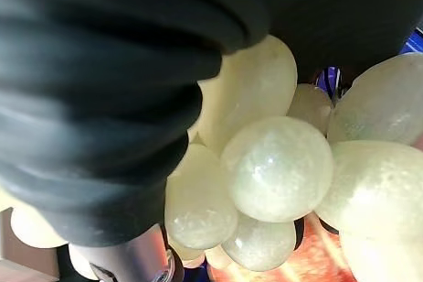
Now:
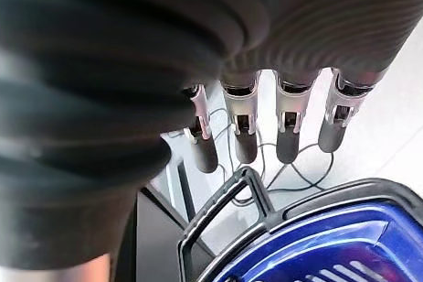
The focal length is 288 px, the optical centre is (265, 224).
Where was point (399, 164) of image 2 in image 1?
hidden
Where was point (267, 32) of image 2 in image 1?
on the gripper
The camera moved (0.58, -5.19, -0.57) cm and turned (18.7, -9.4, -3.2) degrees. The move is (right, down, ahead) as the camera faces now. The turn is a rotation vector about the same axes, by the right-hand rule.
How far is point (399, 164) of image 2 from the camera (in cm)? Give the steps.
Same point in image 1: hidden, so can't triangulate
Estimated depth ≈ 66.5 cm
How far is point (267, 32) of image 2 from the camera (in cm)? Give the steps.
Same point in image 1: it moves with the camera, so can't triangulate
Estimated depth ≈ 6.8 cm
